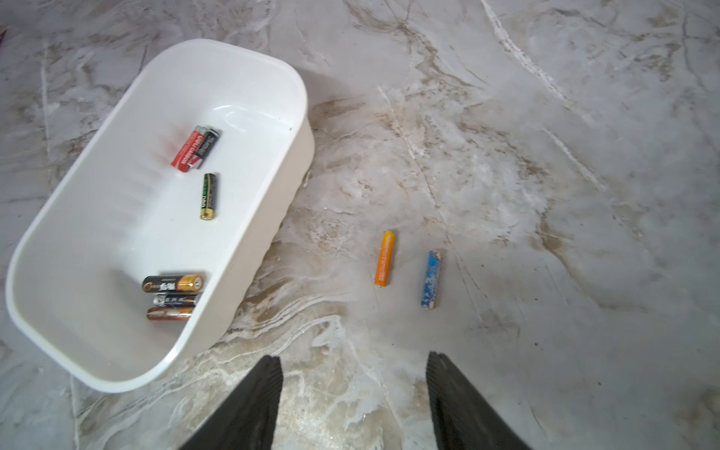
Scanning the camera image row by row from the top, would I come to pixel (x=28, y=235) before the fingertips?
Yes
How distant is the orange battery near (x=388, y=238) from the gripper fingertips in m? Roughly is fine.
About 0.13 m
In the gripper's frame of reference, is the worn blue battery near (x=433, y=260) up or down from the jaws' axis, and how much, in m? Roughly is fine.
0.03 m down
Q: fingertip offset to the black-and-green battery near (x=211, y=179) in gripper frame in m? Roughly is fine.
0.15 m to the left / 0.01 m up / 0.18 m forward
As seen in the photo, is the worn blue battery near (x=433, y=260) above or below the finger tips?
Above
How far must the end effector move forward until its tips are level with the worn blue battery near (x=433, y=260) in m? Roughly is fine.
About 0.11 m
